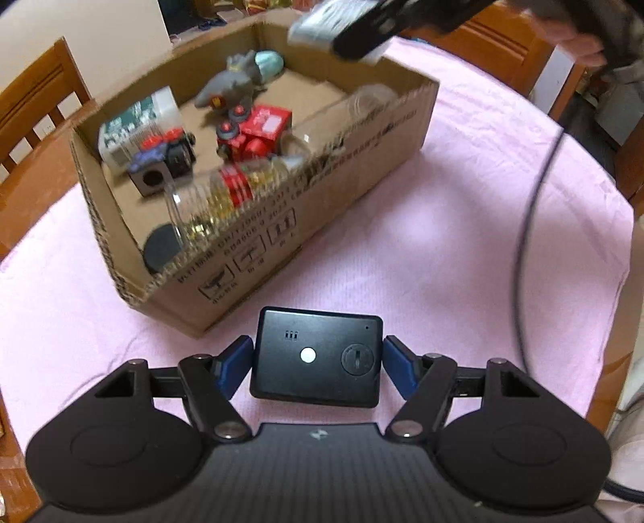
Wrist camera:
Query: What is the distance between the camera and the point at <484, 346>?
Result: 17.8cm.
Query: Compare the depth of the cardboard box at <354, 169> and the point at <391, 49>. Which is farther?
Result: The point at <391, 49>.
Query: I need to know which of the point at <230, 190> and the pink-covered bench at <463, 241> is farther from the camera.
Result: The pink-covered bench at <463, 241>.
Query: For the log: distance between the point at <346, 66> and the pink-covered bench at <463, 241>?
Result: 19.4cm.
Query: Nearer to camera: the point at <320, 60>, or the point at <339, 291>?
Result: The point at <339, 291>.
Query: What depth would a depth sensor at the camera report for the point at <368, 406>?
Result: 13.3cm.
